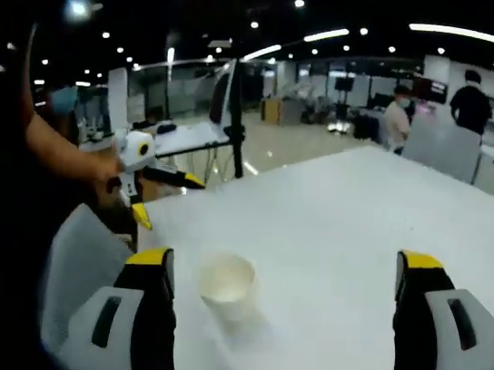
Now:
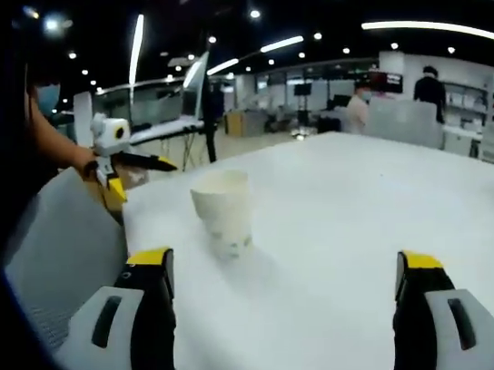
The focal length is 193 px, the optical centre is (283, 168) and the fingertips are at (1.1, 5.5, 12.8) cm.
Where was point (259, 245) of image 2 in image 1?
[266, 297]
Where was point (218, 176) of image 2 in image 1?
[224, 262]
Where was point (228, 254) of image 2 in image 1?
[233, 323]
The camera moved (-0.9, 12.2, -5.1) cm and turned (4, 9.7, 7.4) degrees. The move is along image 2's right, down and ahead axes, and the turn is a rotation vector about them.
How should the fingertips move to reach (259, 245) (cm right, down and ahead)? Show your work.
In image 1: (266, 297)
Lens distortion: too large to triangulate
Depth by eye ≈ 26.8 cm
Right of the camera ≈ -3.5 cm
Down from the camera ≈ 11.4 cm
Offset = (right, down, depth) - fingertips = (-3.5, 11.4, 26.8) - (1.1, 5.5, 12.8) = (-4.6, 5.9, 14.0) cm
Between the fingers? no
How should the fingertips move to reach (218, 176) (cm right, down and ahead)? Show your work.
In image 1: (224, 262)
Lens distortion: too large to triangulate
Depth by eye ≈ 24.2 cm
Right of the camera ≈ -8.4 cm
Down from the camera ≈ 1.1 cm
Offset = (right, down, depth) - fingertips = (-8.4, 1.1, 24.2) - (1.1, 5.5, 12.8) = (-9.5, -4.4, 11.4) cm
Between the fingers? no
